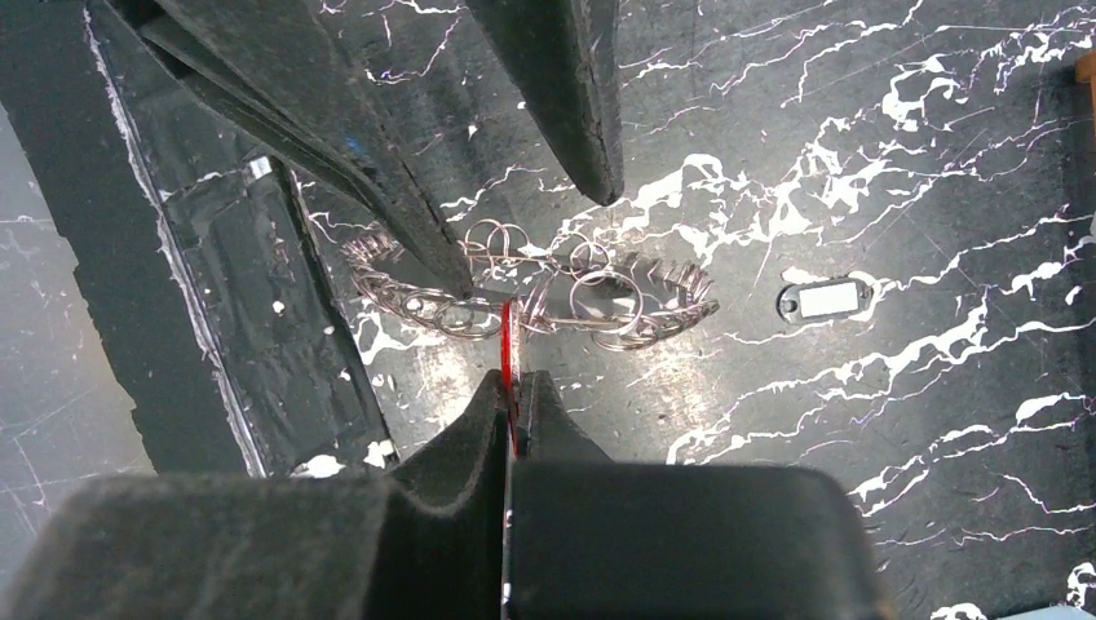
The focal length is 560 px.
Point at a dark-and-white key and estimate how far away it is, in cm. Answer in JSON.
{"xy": [827, 300], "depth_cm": 29.8}
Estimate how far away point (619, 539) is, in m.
0.03
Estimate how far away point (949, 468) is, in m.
0.31
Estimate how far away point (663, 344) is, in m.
0.30
